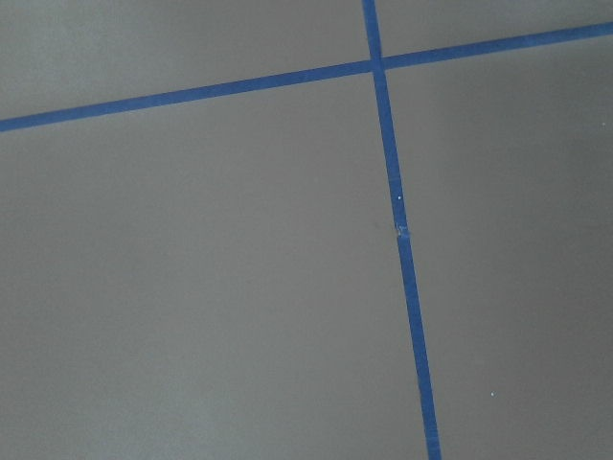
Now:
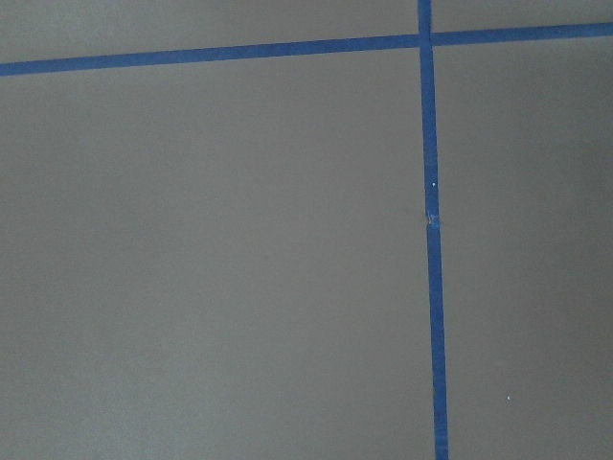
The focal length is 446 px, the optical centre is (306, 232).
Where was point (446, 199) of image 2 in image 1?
[412, 211]
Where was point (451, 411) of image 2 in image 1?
[439, 412]
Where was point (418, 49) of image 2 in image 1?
[371, 73]
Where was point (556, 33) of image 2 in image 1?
[497, 46]
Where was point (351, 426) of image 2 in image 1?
[345, 436]
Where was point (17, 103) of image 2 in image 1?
[2, 159]
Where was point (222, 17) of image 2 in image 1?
[187, 61]
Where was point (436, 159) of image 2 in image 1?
[398, 174]
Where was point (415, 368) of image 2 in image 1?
[399, 374]
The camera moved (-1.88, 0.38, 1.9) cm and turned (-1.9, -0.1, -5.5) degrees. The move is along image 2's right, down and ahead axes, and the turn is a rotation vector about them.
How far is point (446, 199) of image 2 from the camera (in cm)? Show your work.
Same point in image 1: (412, 211)
Lens distortion: small
Corrected for the turn = (412, 211) rotated by (1.9, 0.1, 5.5) degrees = (415, 206)
Shift in x = 415 - 446 = -31 px
Pixels from centre = 415 - 306 = 109 px
Depth = (focal length * move right - pixels from centre * move ahead) / shift = (446 * (-1.88) - 109 * 1.9) / (-31) = (-838.48 - 207.1) / (-31) = -1045.58 / (-31) = 33.7 cm
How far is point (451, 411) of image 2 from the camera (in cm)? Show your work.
Same point in image 1: (439, 412)
Lens distortion: small
Corrected for the turn = (439, 412) rotated by (1.9, 0.1, 5.5) degrees = (421, 407)
Shift in x = 421 - 451 = -30 px
Pixels from centre = 421 - 306 = 115 px
Depth = (focal length * move right - pixels from centre * move ahead) / shift = (446 * (-1.88) - 115 * 1.9) / (-30) = (-838.48 - 218.5) / (-30) = -1056.98 / (-30) = 35.2 cm
